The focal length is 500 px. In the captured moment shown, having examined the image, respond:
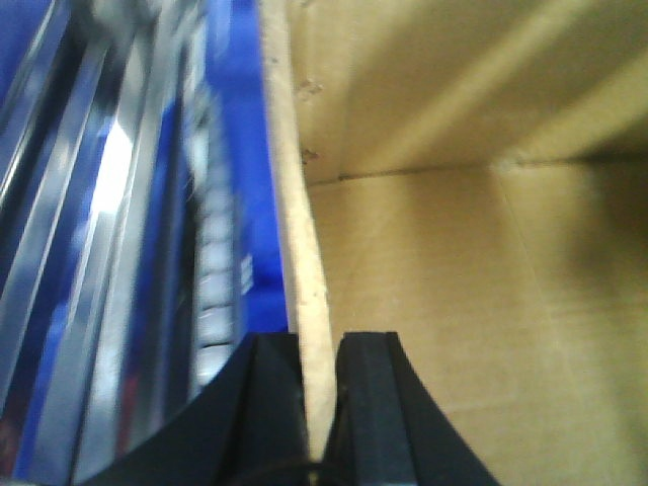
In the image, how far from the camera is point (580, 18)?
0.806 feet

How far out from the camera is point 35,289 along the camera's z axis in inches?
16.20

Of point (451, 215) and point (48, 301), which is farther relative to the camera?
point (48, 301)

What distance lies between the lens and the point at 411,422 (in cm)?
8.0

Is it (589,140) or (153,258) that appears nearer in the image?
(589,140)

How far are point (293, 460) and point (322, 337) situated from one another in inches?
1.10

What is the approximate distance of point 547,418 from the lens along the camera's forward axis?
28.5 cm

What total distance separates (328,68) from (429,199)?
0.136 m

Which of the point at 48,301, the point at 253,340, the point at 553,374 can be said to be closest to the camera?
the point at 253,340

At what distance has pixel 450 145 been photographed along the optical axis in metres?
0.328

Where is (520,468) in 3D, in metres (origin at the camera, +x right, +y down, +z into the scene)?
(0.112, 0.133, 0.271)

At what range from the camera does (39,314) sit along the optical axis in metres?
0.398

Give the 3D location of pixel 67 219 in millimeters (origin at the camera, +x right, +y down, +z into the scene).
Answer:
(-227, -1, 466)

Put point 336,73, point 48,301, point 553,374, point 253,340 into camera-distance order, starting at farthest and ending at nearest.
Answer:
point 48,301, point 553,374, point 336,73, point 253,340

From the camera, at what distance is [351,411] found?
83 millimetres

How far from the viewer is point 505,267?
0.325 metres

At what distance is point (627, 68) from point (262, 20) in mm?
240

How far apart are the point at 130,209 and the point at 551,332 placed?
36.1 centimetres

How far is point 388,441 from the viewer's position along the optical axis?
2.98 inches

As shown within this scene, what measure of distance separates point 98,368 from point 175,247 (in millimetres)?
116

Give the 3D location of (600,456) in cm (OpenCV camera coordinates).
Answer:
(15.9, 13.0, 27.6)

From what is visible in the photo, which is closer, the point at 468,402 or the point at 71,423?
the point at 468,402

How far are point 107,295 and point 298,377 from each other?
14.13 inches
